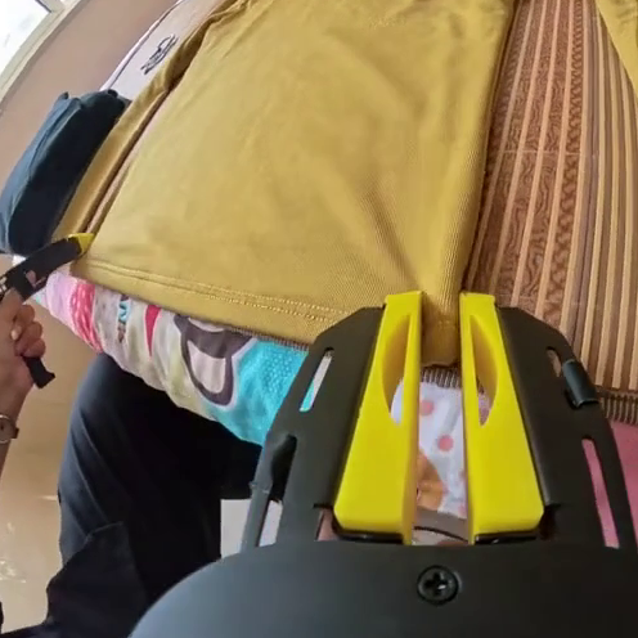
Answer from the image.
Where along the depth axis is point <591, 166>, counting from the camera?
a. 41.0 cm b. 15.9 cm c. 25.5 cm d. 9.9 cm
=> b
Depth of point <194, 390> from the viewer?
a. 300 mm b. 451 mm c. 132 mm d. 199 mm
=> a
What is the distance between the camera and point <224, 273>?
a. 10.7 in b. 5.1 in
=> a
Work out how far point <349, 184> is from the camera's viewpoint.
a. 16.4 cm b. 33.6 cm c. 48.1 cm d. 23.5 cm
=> d
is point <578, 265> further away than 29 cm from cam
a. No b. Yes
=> a
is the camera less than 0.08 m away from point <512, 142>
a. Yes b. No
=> b
